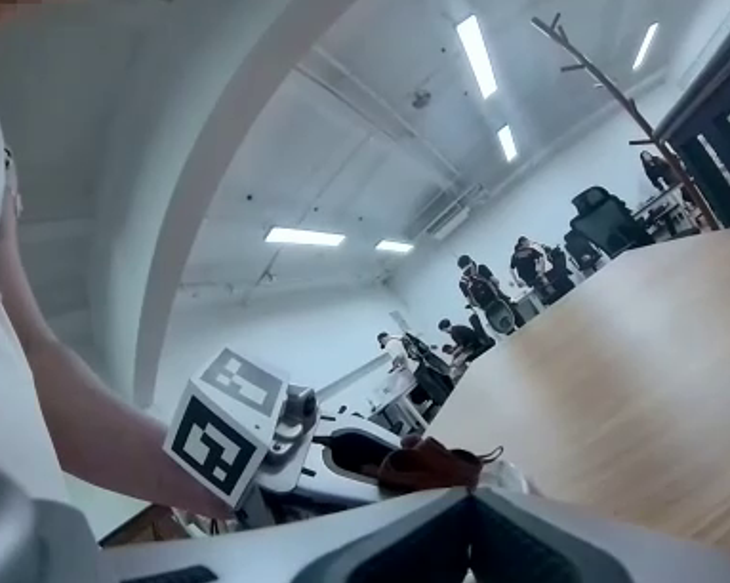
What's the distance from my viewpoint to the cloth near (429, 463)?
=> Around 0.18 m.
Tell me the distance from the viewpoint to point (511, 433).
=> Around 0.31 m.
Depth to point (315, 355), please.
=> Around 4.76 m.
